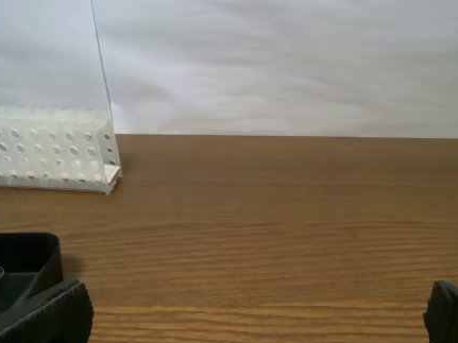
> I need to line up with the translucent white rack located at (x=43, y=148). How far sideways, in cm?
My estimate is 27.0 centimetres left.
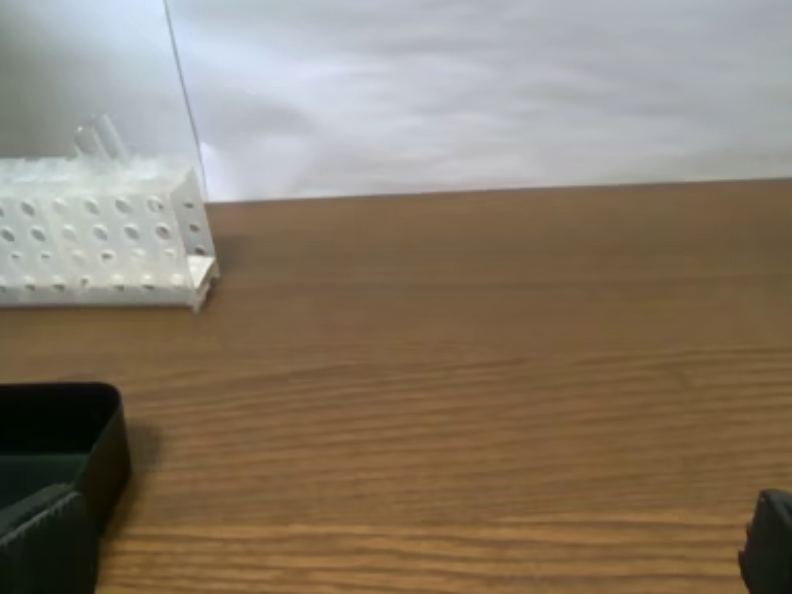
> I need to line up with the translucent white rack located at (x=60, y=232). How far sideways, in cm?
My estimate is 24.6 centimetres left.
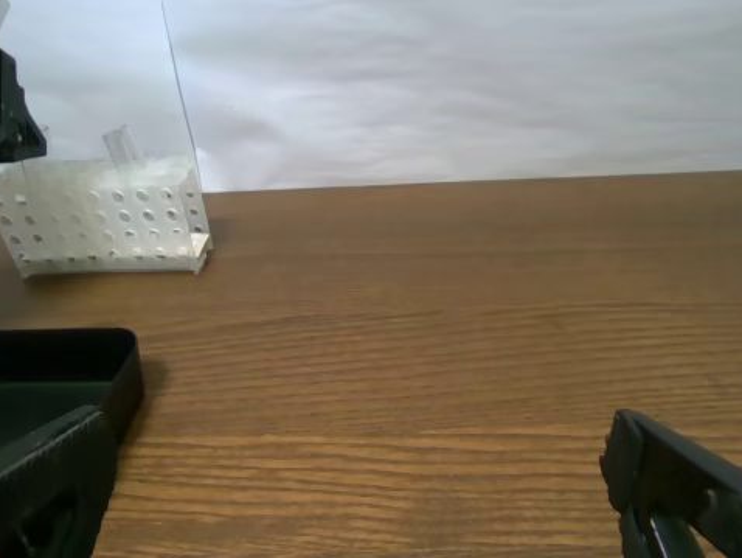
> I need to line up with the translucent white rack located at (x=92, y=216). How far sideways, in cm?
My estimate is 24.4 centimetres left.
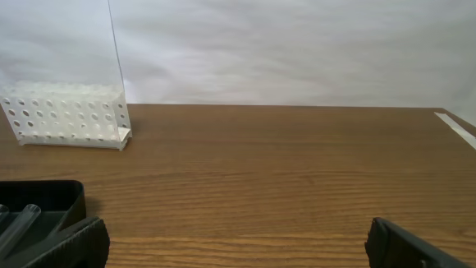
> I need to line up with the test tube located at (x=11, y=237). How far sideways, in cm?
My estimate is 24.5 centimetres left.
